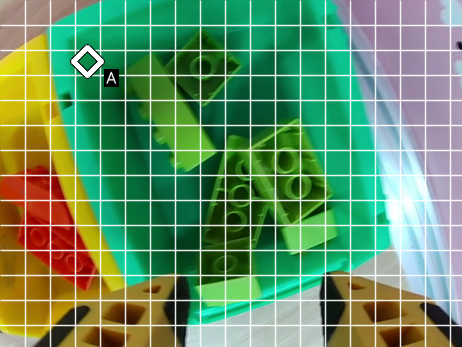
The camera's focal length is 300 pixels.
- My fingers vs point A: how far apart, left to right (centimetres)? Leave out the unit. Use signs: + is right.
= -7.5
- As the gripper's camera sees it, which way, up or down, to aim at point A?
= up
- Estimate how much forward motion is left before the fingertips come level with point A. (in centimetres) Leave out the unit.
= 6.0
